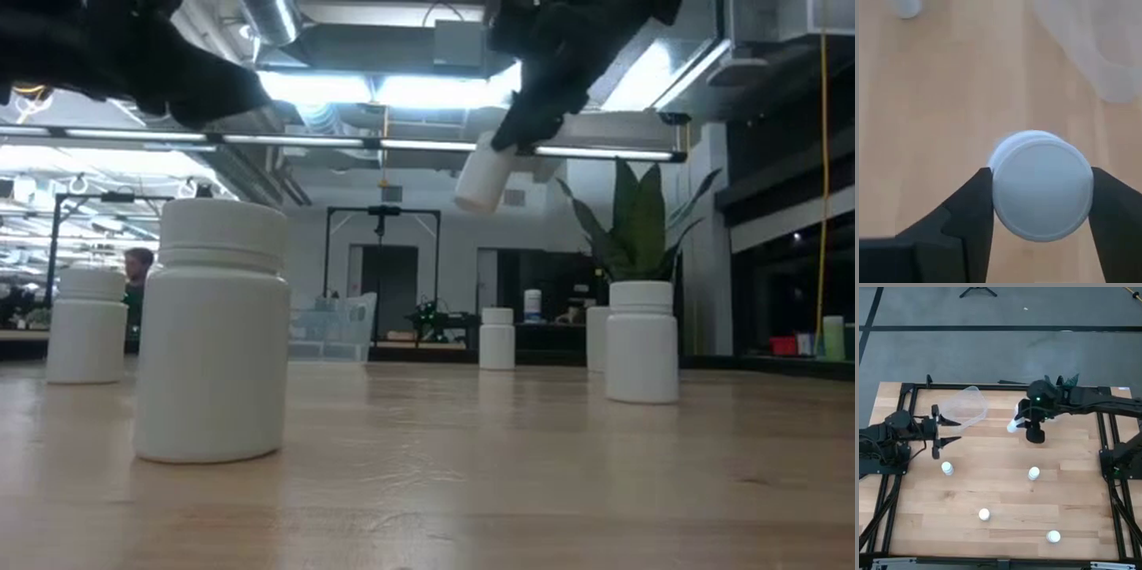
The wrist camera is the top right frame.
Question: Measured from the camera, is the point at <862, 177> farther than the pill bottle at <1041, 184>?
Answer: yes

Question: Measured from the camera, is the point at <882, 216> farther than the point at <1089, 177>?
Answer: yes

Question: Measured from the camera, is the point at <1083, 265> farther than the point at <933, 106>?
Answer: no

